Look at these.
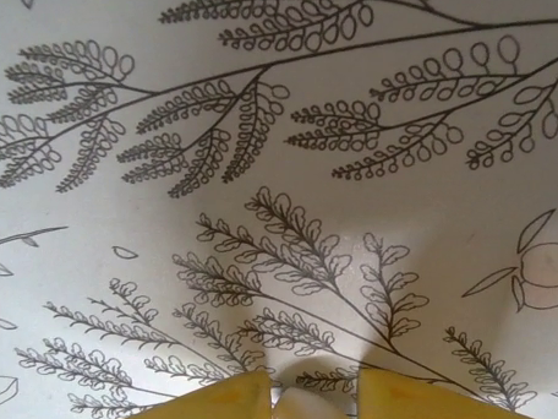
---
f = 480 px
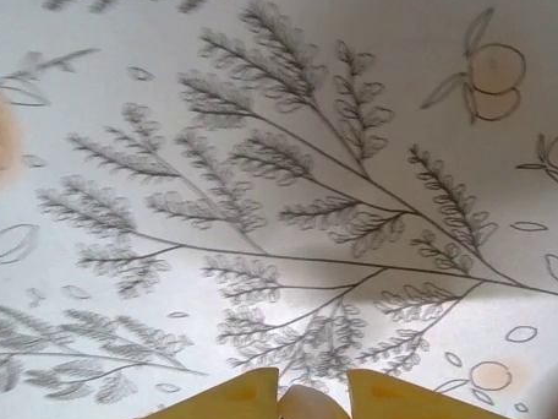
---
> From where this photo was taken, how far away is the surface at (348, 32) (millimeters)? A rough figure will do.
86 millimetres
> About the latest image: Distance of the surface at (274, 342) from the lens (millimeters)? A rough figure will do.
120 millimetres
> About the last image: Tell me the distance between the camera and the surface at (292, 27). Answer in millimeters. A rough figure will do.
88 millimetres
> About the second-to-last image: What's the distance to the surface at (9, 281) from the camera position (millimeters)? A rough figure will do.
93 millimetres
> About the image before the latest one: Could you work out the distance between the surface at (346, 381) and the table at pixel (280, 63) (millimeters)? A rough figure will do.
62 millimetres
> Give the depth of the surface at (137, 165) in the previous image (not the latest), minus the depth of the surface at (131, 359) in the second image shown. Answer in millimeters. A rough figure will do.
-63 millimetres
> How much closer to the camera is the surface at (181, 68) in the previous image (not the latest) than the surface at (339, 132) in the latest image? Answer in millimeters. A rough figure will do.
30 millimetres
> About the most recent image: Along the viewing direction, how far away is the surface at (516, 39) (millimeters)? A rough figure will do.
79 millimetres
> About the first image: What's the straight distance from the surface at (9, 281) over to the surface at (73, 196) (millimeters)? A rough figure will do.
28 millimetres
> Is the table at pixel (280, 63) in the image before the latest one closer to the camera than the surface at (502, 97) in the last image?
yep
